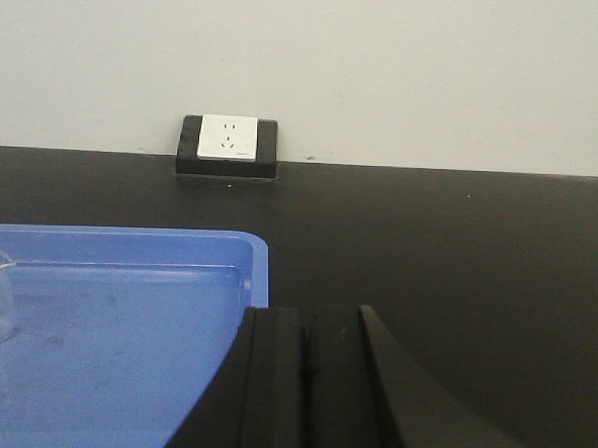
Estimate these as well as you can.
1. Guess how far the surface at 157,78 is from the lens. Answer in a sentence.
In this image, the depth of the surface at 157,78 is roughly 76.6 cm.
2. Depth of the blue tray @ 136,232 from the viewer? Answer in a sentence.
The blue tray @ 136,232 is at a depth of 48.1 cm.
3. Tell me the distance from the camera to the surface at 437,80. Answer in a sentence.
Measured from the camera, the surface at 437,80 is 77.7 cm away.
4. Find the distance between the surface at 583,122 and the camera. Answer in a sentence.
The z-distance from the camera to the surface at 583,122 is 81.1 cm.
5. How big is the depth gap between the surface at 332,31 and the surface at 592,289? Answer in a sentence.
From the viewpoint, the surface at 332,31 is farther than the surface at 592,289 by approximately 23.9 cm.
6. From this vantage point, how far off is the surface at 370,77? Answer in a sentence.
The camera sees the surface at 370,77 at a depth of 77.3 cm.
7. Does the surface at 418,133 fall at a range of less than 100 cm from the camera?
yes
